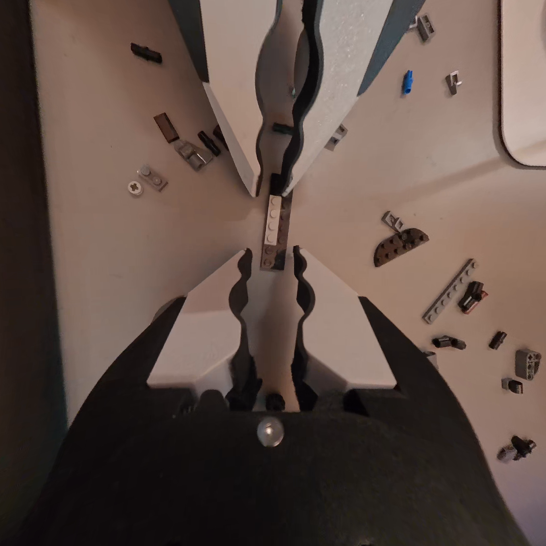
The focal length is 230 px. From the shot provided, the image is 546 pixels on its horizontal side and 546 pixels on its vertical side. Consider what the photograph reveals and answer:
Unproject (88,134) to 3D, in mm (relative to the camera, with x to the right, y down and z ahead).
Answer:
(-111, -83, 138)

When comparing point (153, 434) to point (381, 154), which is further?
point (381, 154)

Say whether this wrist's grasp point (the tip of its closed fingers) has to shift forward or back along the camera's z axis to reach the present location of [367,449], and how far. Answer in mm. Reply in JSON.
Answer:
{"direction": "back", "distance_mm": 106}

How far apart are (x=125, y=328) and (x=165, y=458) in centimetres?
12.2

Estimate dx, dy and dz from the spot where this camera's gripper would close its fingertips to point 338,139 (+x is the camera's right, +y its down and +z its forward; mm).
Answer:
(45, -78, 6)

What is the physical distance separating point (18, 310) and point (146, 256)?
0.067 m

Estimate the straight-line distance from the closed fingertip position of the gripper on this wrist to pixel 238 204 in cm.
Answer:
3.9

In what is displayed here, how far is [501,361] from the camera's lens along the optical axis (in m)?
0.194

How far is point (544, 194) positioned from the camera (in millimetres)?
197

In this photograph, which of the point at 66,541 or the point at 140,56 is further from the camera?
the point at 140,56

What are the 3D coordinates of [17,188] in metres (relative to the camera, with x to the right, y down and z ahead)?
(-0.136, -0.045, 0.122)

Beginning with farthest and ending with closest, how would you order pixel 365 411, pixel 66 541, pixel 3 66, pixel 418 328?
1. pixel 418 328
2. pixel 3 66
3. pixel 365 411
4. pixel 66 541

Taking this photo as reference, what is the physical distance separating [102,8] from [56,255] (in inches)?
5.90

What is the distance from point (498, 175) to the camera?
7.43 inches

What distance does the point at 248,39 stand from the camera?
8.0 cm

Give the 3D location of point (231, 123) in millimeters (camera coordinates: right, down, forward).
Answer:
(-18, -67, 102)

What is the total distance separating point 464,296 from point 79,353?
27.9 centimetres

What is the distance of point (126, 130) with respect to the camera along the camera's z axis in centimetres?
14.1

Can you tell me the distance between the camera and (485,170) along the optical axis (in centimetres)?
18.6

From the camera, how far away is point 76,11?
134mm

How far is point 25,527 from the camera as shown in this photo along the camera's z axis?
0.132 feet

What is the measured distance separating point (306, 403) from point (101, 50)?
10.30 inches

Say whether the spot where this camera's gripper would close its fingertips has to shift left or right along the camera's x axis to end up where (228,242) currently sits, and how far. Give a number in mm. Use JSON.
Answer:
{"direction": "left", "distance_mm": 31}

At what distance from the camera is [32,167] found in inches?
5.02

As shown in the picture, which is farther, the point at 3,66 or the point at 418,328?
the point at 418,328

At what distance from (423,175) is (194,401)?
0.692 feet

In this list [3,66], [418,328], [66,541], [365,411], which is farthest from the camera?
[418,328]
